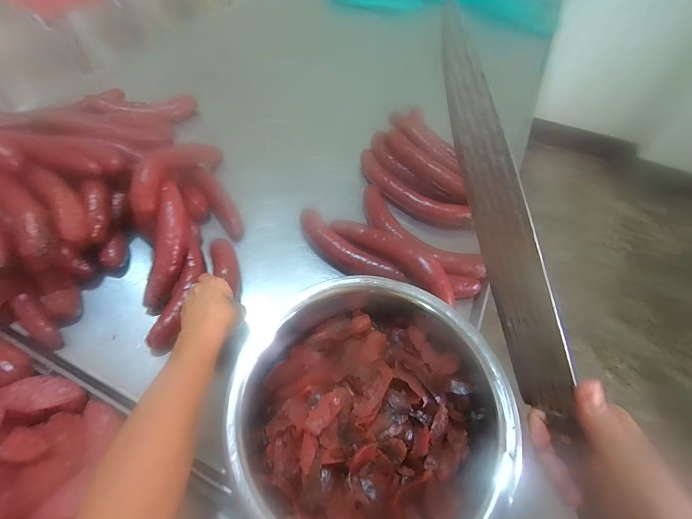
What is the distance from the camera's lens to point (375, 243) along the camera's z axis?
0.550m

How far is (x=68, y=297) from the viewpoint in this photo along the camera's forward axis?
48.0cm

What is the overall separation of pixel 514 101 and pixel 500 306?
1.157 meters

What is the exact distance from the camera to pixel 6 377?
41.0cm

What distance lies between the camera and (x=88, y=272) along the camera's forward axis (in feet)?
1.697

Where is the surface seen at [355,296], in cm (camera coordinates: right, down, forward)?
(1.5, 5.2, 47.1)

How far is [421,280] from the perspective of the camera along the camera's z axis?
506 millimetres

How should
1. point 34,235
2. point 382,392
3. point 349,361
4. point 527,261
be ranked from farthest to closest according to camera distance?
point 34,235 → point 349,361 → point 382,392 → point 527,261

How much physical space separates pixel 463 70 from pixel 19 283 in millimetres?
631

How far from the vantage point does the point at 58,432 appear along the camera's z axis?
376mm

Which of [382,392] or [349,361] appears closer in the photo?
[382,392]

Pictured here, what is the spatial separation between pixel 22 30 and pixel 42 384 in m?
1.709

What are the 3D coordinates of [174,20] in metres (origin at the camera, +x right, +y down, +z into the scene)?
(-1.045, -1.457, 2.055)

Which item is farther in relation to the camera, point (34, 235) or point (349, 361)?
point (34, 235)

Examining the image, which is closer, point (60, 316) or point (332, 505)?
point (332, 505)

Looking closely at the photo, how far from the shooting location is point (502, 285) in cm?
24.5

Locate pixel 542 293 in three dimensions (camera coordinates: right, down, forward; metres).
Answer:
(0.129, 0.023, 0.221)

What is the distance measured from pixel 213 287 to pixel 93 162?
30.3 cm

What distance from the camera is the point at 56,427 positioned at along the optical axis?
38.0 centimetres

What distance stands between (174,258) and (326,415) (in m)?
0.326

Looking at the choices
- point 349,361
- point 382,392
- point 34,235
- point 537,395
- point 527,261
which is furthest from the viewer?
point 34,235

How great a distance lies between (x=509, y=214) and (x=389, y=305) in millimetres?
286

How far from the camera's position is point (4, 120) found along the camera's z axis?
65.8 cm
